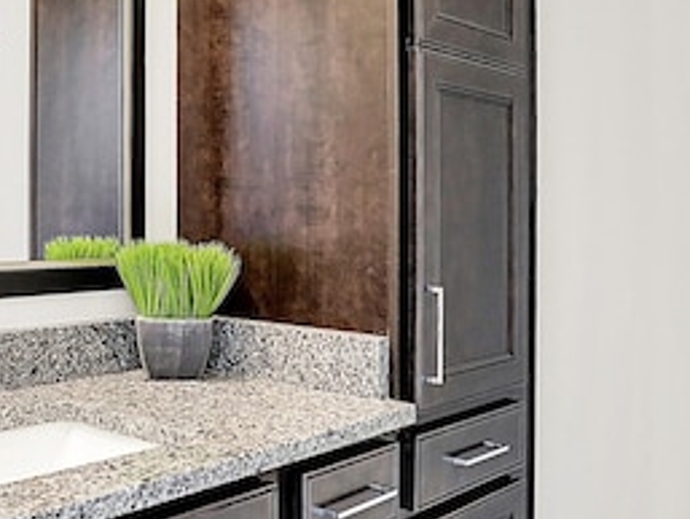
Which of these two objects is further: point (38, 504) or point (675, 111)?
point (675, 111)

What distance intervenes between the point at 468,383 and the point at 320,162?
508mm

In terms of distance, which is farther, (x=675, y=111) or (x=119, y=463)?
(x=675, y=111)

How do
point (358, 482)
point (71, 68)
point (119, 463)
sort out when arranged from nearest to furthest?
point (119, 463), point (358, 482), point (71, 68)

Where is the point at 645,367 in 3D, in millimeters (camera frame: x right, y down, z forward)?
(593, 211, 2003)

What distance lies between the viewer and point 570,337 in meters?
2.08

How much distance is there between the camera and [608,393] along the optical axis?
6.71ft

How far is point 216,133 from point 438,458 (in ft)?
2.51

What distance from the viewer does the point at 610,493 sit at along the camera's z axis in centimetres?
206

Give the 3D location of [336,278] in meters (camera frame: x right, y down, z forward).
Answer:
(-0.02, 0.03, 1.71)

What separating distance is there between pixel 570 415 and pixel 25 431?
3.92 feet

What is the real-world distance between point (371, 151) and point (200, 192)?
0.43 meters

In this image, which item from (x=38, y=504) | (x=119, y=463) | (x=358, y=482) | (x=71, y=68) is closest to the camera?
(x=38, y=504)

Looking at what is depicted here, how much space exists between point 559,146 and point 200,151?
2.56 ft

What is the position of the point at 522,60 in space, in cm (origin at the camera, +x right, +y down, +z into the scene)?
(37, -43, 201)

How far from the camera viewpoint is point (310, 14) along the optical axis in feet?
5.59

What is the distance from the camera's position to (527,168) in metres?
2.05

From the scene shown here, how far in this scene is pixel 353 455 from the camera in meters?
1.51

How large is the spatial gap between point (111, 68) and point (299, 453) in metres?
0.95

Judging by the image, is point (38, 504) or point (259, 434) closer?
point (38, 504)

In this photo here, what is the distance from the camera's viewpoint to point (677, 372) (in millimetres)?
1971

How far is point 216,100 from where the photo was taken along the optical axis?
1860 millimetres

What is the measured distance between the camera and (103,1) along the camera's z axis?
185cm
